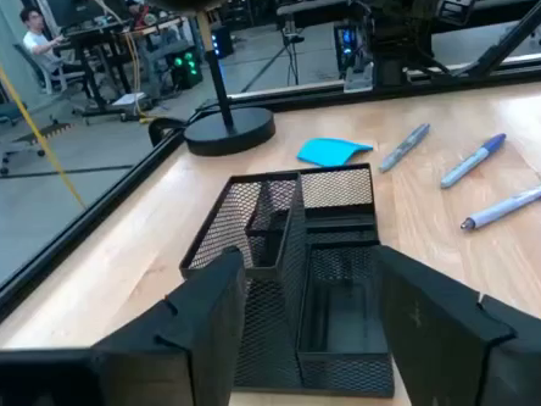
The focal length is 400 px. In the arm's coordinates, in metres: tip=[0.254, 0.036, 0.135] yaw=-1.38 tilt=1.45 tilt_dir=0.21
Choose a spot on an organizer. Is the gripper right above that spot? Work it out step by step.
Organizer: pixel (278, 205)
Going straight down, the gripper lands: below the picture
Error right in the picture ≈ -0.019 m
Error up in the picture ≈ 0.188 m
Picture right, in the arm's axes = (cos(yaw), sin(yaw)) = (cos(-1.38), sin(-1.38)) = (0.190, -0.982)
Picture up, in the arm's axes = (-sin(yaw), cos(yaw)) = (0.982, 0.190)
Move = error right * picture right + error up * picture up = -0.019 * (0.190, -0.982) + 0.188 * (0.982, 0.190) = (0.181, 0.054) m
Goal = tip + move = (0.254, 0.036) + (0.181, 0.054) = (0.435, 0.090) m
Distance to move = sqrt(0.181^2 + 0.054^2) = 0.189 m
Lined up (within 0.02 m)? 0.189 >= 0.02, so no
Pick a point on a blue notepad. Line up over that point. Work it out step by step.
Blue notepad: pixel (327, 151)
Going straight down, the gripper lands: below the picture
Error right in the picture ≈ 0.043 m
Error up in the picture ≈ 0.417 m
Picture right, in the arm's axes = (cos(yaw), sin(yaw)) = (cos(-1.38), sin(-1.38)) = (0.190, -0.982)
Picture up, in the arm's axes = (-sin(yaw), cos(yaw)) = (0.982, 0.190)
Move = error right * picture right + error up * picture up = 0.043 * (0.190, -0.982) + 0.417 * (0.982, 0.190) = (0.418, 0.037) m
Goal = tip + move = (0.254, 0.036) + (0.418, 0.037) = (0.672, 0.073) m
Distance to move = sqrt(0.418^2 + 0.037^2) = 0.420 m
Lined up already (within 0.02 m)? 0.420 >= 0.02, so no
